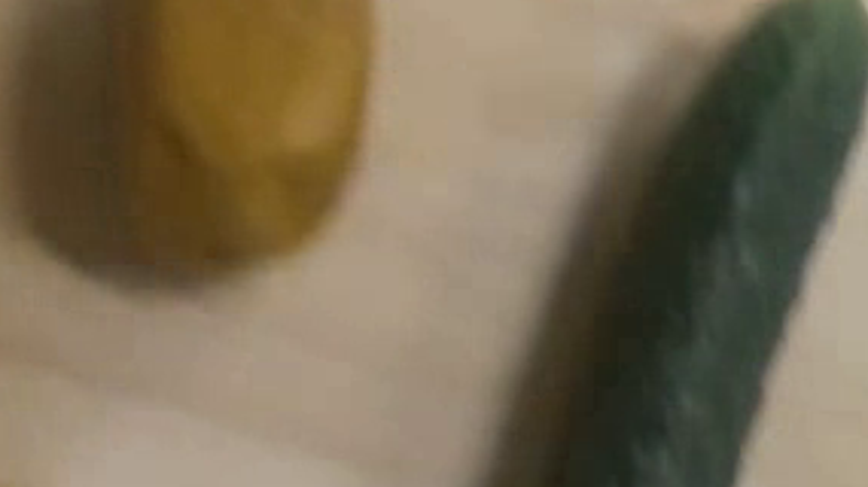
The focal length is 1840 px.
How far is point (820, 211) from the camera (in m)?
0.38
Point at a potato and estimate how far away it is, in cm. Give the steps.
Location: (232, 47)
Endpoints: (110, 61), (377, 44)
Size in the image = sqrt((377 - 110)^2 + (61 - 44)^2) = 268 px
Physical size: about 5.1 cm
Distance = focal length * physical size / size in the image = 1840 * 5.1 / 268 = 35.0 cm
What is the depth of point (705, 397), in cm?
35.6
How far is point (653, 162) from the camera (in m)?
0.41
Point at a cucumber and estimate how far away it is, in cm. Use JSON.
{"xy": [653, 470], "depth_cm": 35.0}
